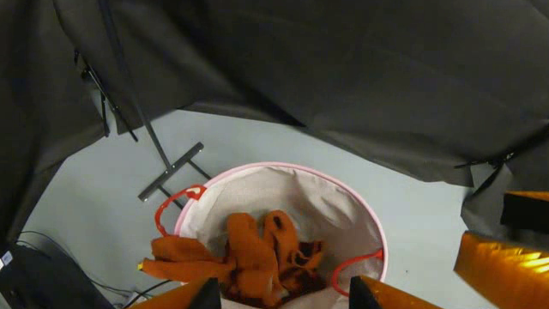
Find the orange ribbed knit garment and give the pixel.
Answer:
(252, 261)

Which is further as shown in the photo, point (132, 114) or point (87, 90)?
point (132, 114)

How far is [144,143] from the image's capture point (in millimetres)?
1042

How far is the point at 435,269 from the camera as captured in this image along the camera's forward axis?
0.821 m

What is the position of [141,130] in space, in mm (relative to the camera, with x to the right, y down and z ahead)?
(-570, -115, 1071)

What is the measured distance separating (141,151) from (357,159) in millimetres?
877

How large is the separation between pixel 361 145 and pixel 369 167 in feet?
0.522

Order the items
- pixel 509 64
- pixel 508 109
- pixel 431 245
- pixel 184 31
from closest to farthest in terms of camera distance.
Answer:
pixel 509 64, pixel 508 109, pixel 184 31, pixel 431 245

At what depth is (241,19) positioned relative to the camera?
649mm

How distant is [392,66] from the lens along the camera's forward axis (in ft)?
2.127

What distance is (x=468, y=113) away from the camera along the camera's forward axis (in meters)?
0.659

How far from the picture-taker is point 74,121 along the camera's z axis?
85.5cm

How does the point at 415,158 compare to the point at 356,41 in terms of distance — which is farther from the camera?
the point at 415,158

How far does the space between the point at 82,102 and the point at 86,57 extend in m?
0.207

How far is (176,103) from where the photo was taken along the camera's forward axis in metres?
1.013

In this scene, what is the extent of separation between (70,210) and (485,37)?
4.813 feet

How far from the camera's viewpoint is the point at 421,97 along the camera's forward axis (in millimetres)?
690

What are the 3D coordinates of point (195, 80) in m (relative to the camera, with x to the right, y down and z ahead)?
(-0.280, -0.295, 0.904)
